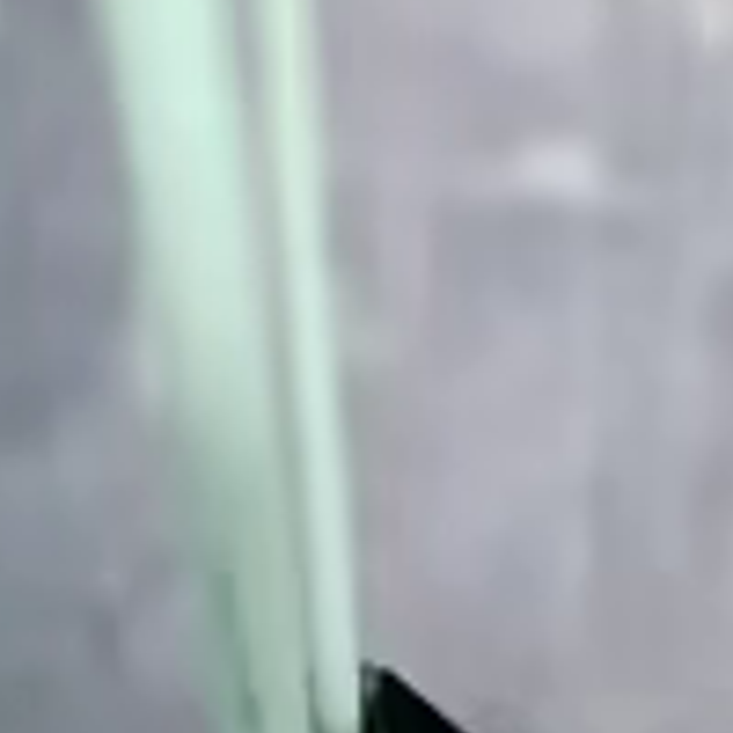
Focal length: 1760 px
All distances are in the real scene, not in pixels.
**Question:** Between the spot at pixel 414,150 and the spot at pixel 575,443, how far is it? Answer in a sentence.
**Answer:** It's about 1.9 in.

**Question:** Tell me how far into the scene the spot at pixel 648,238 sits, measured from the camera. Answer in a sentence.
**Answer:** It's about 9.7 in away.

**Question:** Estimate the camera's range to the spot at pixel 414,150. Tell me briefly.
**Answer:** 10.0 in, roughly.

